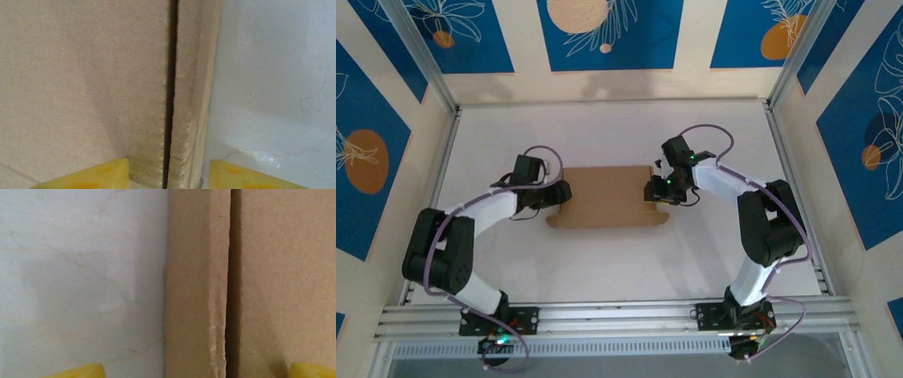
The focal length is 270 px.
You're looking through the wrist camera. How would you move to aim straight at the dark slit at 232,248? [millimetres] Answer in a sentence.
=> The lateral and vertical move bringing the gripper in line with the dark slit at 232,248 is 12mm to the right and 41mm up.
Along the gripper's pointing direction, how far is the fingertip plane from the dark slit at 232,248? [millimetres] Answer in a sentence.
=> The forward offset of the dark slit at 232,248 from the gripper's fingertips along the tool axis is 14mm.
